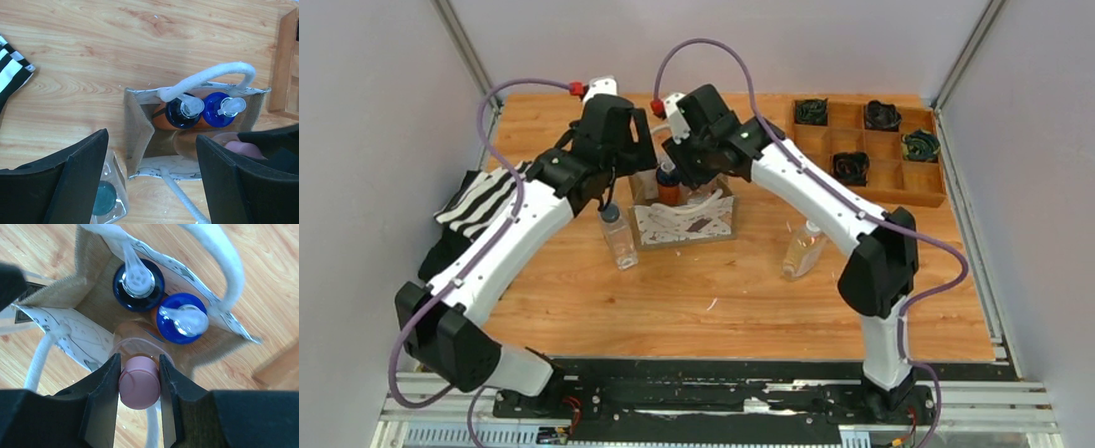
camera to point <61, 292> distance pls
Tell me briefly. -> About 19.2 centimeters.
I want to know how far point <160, 318> is from point <231, 257>. Answer in a sentence. -> It comes to 10.9 centimeters.
Need the camera-distance difference: point <102, 345> minus point <291, 421>. Answer in a sentence. -> It's 22.1 centimeters deeper.
Pick the nearer of point <82, 310> and point <231, 257>. Tell me briefly. -> Closer: point <231, 257>
In this picture, how far from the camera is point <119, 351>? Tell me briefly. -> Somewhere near 16.2 centimeters.
How far is point <102, 345> to point <291, 421>? Answer in a sentence. -> It comes to 23.8 centimeters.
In three-dimensional space, how far apart are point <82, 310> and point <119, 351>? Tell me briefly. -> Somewhere around 19.1 centimeters.
